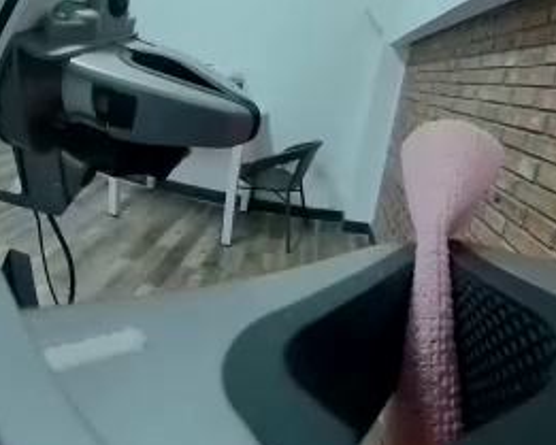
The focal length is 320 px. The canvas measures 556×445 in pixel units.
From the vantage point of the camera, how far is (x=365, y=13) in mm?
1905

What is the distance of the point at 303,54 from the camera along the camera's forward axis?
2.119 meters

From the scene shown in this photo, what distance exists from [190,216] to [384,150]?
1.425 m

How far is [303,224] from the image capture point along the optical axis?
2563 mm

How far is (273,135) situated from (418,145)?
236.4 centimetres

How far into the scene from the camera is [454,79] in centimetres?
107.5

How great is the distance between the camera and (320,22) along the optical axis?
2000 mm

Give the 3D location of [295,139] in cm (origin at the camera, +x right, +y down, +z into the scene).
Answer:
(10.3, -58.5, 238.7)

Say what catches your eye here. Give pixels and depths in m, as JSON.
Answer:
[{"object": "cloth", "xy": [439, 256], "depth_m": 0.099}]

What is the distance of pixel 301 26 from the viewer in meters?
2.040

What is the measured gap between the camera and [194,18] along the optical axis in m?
2.170

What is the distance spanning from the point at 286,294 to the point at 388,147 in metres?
2.245

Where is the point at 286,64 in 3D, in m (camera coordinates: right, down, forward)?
(-0.003, -1.069, 2.172)

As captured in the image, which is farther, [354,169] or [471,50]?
[354,169]

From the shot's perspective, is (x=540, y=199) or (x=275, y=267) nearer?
(x=540, y=199)

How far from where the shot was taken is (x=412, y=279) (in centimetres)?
10.4

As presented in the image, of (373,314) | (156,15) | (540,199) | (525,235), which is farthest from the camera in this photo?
(156,15)

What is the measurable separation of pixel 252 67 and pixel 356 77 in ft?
2.472
